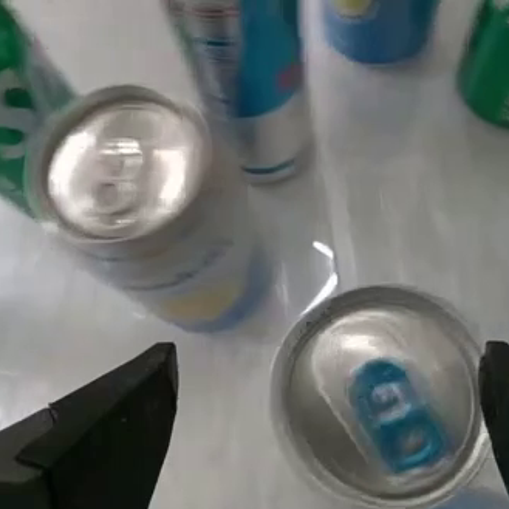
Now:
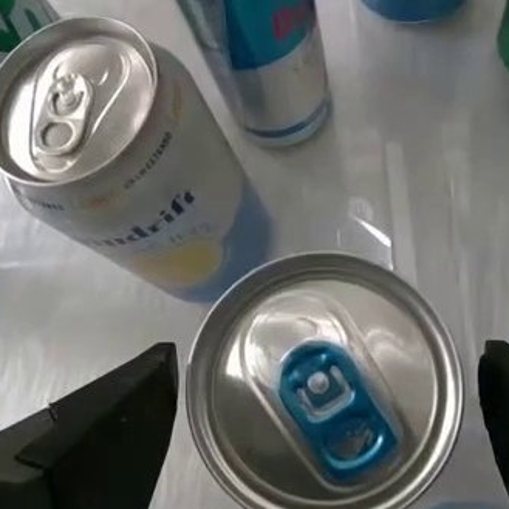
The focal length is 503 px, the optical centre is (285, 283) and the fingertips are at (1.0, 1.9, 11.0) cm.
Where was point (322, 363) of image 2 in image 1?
[383, 378]
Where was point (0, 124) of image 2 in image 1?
[47, 182]
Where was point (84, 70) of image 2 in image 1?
[132, 134]
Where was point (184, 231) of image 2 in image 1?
[214, 272]
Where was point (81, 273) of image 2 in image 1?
[83, 314]
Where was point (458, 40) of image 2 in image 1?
[420, 81]
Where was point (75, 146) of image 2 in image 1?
[131, 204]
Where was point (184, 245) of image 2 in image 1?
[214, 284]
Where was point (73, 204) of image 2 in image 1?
[131, 257]
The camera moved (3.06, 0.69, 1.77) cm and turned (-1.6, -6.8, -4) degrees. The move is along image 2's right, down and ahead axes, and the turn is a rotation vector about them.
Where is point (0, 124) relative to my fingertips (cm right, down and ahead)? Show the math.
Same point in image 1: (47, 182)
Lens distortion: small
With the camera's turn undone = (47, 182) rotated by (1.6, 6.8, 4) degrees = (123, 159)
Parallax in x = 123 - 0 = 123 px
Pixels from centre = 123 - 285 = -162 px
Depth = (focal length × move right - pixels from centre × move ahead) / parallax = (503 × 3.06 - (-162) × 1.77) / 123 = (1539.18 - (-286.74)) / 123 = 1825.92 / 123 = 14.8 cm
Right of the camera = (x - centre x) × depth / focal length = (0 - 285) × 14.8 / 503 = -8.4 cm
Down from the camera = (y - centre y) × depth / focal length = (124 - 283) × 14.8 / 503 = -4.7 cm
Offset = (right, down, depth) - fingertips = (-8.4, -4.7, 14.8) - (1.0, 1.9, 11.0) = (-9.4, -6.6, 3.8) cm
Would the fingertips close on that exact spot? no
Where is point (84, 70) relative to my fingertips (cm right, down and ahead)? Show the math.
Same point in image 1: (132, 134)
Lens distortion: small
With the camera's turn undone = (132, 134) rotated by (1.6, 6.8, 4) degrees = (205, 115)
Parallax in x = 205 - 84 = 121 px
Pixels from centre = 205 - 285 = -80 px
Depth = (focal length × move right - pixels from centre × move ahead) / parallax = (503 × 3.06 - (-80) × 1.77) / 121 = (1539.18 - (-141.6)) / 121 = 1680.78 / 121 = 13.9 cm
Right of the camera = (x - centre x) × depth / focal length = (84 - 285) × 13.9 / 503 = -5.6 cm
Down from the camera = (y - centre y) × depth / focal length = (70 - 283) × 13.9 / 503 = -5.9 cm
Offset = (right, down, depth) - fingertips = (-5.6, -5.9, 13.9) - (1.0, 1.9, 11.0) = (-6.6, -7.8, 2.9) cm
Would the fingertips close on that exact spot? no
